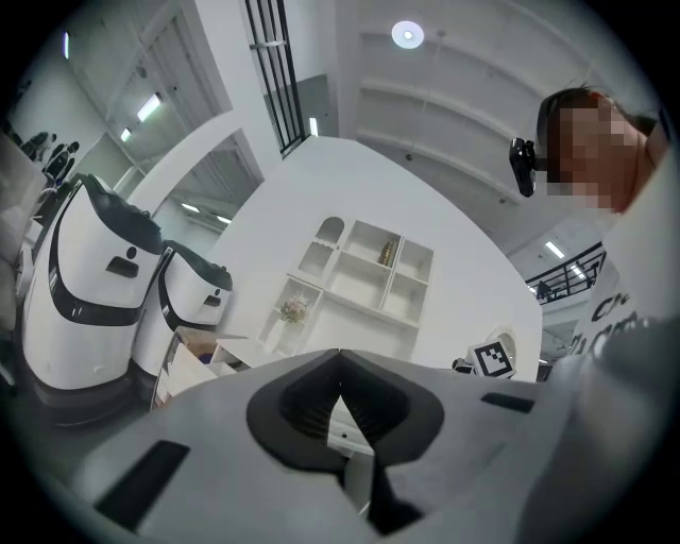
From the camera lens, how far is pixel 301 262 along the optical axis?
116.9 cm

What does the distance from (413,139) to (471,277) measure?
472.2 centimetres

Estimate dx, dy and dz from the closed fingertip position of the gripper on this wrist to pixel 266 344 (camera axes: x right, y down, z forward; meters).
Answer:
(-0.451, 0.382, 0.756)

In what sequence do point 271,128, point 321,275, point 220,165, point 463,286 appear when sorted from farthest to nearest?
point 220,165 > point 271,128 > point 463,286 > point 321,275

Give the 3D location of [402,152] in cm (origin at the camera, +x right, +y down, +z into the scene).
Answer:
(191.4, -371.2, 411.7)

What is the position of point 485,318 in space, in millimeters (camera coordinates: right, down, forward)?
(1424, 453, 1235)

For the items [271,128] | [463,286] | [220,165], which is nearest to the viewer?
[463,286]

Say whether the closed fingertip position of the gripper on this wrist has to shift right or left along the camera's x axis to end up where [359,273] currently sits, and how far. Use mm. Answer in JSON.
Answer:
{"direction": "right", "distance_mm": 162}

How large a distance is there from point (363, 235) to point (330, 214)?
35.3 cm

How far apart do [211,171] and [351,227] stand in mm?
3293

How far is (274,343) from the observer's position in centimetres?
87.4

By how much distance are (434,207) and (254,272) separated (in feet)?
6.933

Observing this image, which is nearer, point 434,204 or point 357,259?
point 357,259

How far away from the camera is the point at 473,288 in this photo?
134.3 centimetres

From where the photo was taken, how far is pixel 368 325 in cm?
125.1

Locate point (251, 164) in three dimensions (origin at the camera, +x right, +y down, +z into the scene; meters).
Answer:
(-1.165, -1.421, 1.718)

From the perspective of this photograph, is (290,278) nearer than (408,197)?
Yes

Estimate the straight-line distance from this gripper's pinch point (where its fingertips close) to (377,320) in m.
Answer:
1.239

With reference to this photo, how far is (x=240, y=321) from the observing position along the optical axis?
126.1 cm

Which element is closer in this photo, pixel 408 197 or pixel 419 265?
pixel 419 265

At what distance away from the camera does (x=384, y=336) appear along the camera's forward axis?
3.988 ft

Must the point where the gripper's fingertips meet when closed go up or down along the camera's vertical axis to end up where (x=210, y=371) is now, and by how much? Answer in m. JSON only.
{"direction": "down", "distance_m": 0.285}

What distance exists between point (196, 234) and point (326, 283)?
5558mm

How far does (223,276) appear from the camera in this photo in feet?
3.393

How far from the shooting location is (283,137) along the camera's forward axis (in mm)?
2031

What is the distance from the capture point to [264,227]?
161.8 centimetres

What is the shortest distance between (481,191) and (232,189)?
21.942 ft
